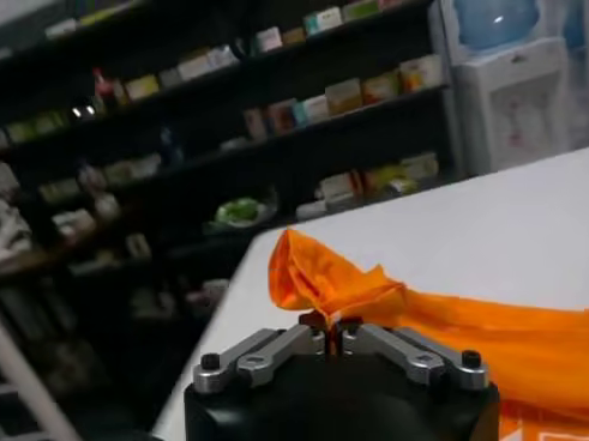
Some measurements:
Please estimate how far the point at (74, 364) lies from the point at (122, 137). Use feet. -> It's about 3.7 feet.
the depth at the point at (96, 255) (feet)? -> I'd estimate 7.1 feet.
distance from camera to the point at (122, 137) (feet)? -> The camera is 6.5 feet from the point at (122, 137).
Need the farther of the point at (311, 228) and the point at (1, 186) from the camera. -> The point at (1, 186) is further away.
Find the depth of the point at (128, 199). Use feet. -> Estimated at 6.8 feet.
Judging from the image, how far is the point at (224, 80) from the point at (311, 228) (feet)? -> It's about 4.5 feet.
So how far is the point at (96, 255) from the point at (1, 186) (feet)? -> It comes to 2.1 feet.
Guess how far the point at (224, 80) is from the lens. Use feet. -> Depth: 6.0 feet.
